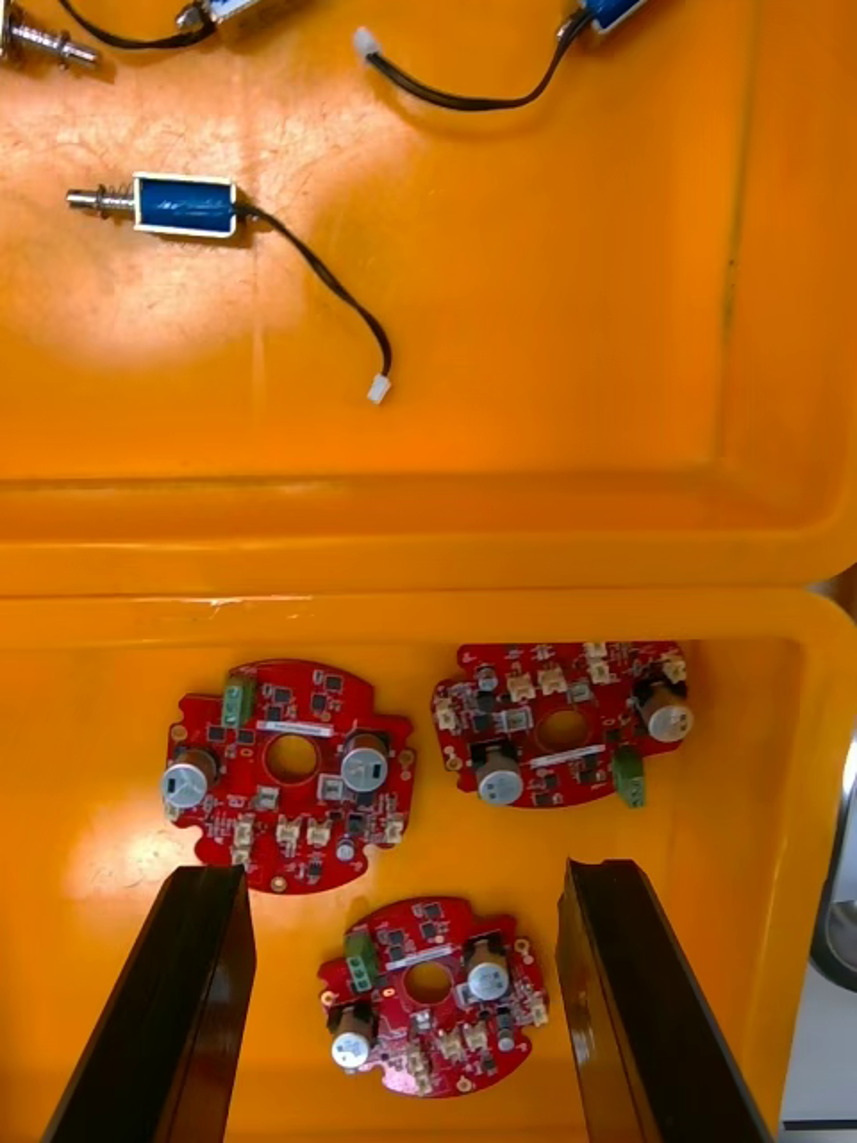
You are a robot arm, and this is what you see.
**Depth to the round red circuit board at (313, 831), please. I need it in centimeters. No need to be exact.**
Around 26 cm.

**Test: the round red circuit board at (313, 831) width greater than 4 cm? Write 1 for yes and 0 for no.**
1

